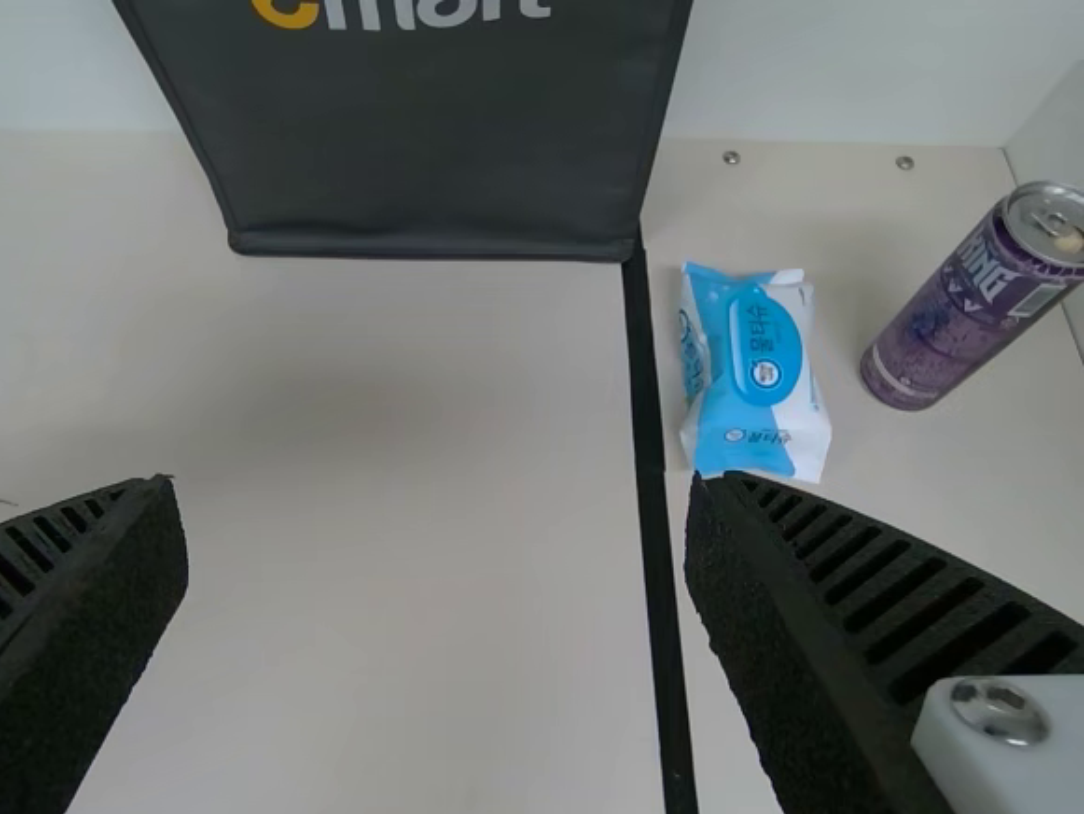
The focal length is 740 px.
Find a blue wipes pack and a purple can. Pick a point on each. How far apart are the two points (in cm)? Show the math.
Blue wipes pack: at (758, 374), depth ~ 44.0 cm
Purple can: at (972, 310), depth ~ 39.8 cm
Difference in the image plane ~ 10.8 cm
Depth difference = 44.0 - 39.8 = 4.2 cm
Distance = sqrt(difference in the image plane**2 + depth difference**2) = sqrt(10.8**2 + 4.2**2) = 11.6 cm
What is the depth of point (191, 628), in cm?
42.5
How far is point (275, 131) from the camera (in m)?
0.444
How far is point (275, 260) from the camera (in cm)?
53.6
